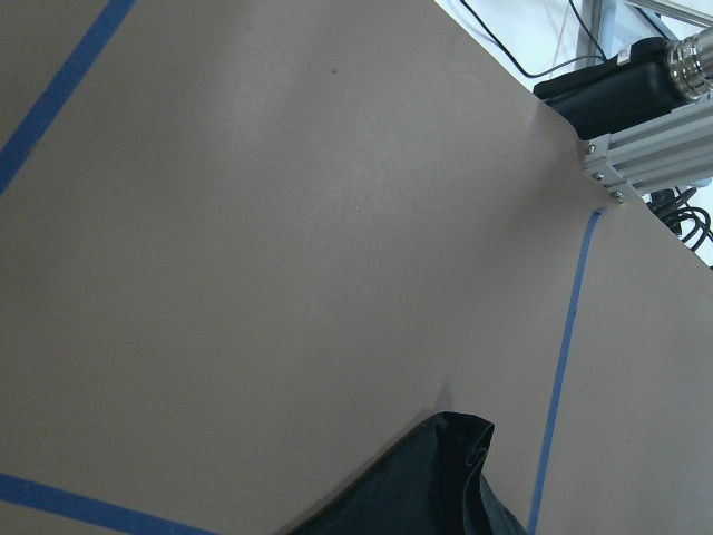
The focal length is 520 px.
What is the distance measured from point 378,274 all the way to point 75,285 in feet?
0.574

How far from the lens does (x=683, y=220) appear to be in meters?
0.663

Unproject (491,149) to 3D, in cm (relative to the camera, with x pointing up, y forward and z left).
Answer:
(9.8, 41.9, -10.9)

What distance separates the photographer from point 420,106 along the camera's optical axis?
15.07 inches

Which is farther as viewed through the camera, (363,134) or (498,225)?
(498,225)

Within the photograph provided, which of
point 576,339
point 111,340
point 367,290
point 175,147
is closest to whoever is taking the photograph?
point 111,340

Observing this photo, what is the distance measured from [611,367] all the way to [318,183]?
32.2 centimetres

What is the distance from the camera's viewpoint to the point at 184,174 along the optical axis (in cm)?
28.0

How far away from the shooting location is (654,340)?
1.681 ft

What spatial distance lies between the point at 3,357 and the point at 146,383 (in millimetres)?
61

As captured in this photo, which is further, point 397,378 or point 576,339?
point 576,339

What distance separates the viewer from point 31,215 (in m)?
0.238

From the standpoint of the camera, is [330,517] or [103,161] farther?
[330,517]

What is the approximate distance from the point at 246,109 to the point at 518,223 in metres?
0.237

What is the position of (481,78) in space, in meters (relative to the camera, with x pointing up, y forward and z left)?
(0.157, 0.424, -0.102)

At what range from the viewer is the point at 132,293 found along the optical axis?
0.843 ft

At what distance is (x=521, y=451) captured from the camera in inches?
15.14

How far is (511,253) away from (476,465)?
0.170 meters

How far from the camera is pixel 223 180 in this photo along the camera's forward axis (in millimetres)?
291

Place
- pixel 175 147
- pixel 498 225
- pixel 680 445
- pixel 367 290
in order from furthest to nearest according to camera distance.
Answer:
pixel 680 445
pixel 498 225
pixel 367 290
pixel 175 147

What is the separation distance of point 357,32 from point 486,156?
0.139 metres

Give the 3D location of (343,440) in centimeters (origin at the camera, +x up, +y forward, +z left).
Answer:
(-10.1, 30.7, 0.8)

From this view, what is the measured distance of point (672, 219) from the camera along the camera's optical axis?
0.664 meters
